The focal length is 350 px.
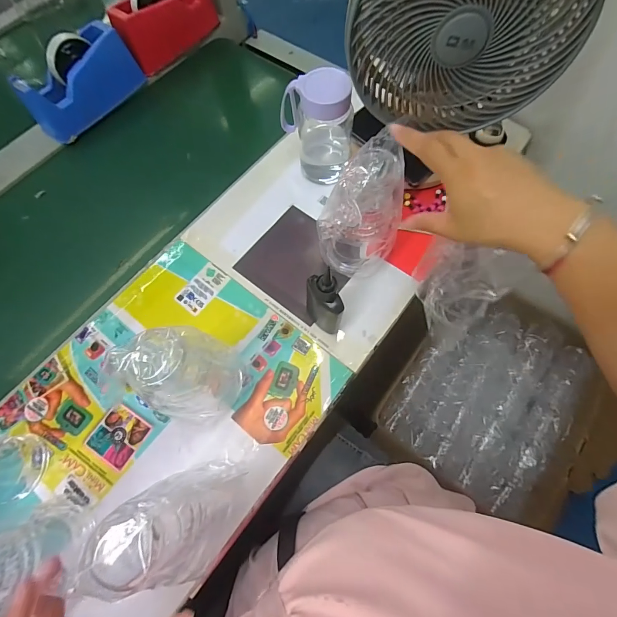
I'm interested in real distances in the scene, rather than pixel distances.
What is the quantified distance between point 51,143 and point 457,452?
1.08 m

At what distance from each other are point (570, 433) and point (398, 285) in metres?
0.69

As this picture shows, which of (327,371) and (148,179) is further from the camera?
(148,179)

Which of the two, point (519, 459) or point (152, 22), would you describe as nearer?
point (152, 22)

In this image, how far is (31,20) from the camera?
0.75 meters

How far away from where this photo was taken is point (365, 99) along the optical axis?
0.40 metres

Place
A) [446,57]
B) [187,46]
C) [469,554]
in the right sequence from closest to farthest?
[469,554] → [446,57] → [187,46]

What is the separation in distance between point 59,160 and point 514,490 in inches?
46.75

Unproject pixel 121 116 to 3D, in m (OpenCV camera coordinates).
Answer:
(-0.368, -0.379, 0.669)

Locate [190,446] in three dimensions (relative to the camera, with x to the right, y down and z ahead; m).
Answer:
(-0.147, 0.169, 0.434)

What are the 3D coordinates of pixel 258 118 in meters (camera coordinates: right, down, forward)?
(-0.123, -0.472, 0.842)

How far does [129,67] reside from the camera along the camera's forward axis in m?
0.62

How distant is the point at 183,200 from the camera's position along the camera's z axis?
2.757 feet

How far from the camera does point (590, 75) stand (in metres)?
0.64

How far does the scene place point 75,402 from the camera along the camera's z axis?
453 mm

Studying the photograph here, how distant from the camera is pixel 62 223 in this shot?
641 mm

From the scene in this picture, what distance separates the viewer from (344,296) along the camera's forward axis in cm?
49.0

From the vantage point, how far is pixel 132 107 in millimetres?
677

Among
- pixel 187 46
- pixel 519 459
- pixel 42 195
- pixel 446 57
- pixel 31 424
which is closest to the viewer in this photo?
pixel 446 57

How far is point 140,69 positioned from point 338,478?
0.81 m

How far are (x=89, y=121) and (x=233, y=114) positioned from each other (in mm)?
318

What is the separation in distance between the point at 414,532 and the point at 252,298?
338 millimetres

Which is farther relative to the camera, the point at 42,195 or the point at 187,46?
the point at 187,46
